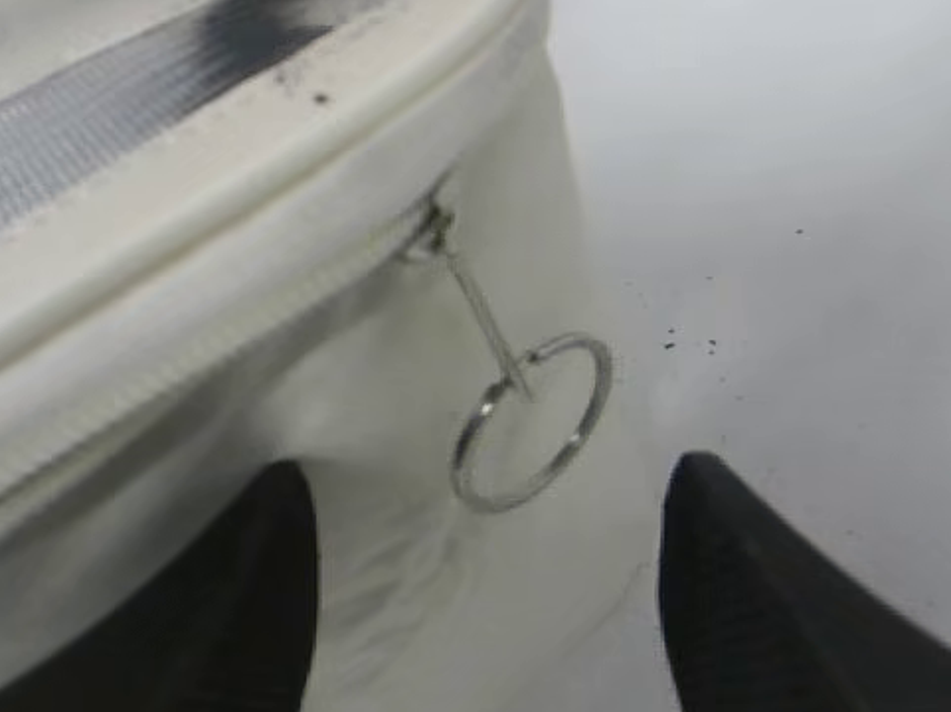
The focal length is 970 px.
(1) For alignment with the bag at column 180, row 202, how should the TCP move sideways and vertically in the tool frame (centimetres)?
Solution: 3.2 cm left, then 4.4 cm up
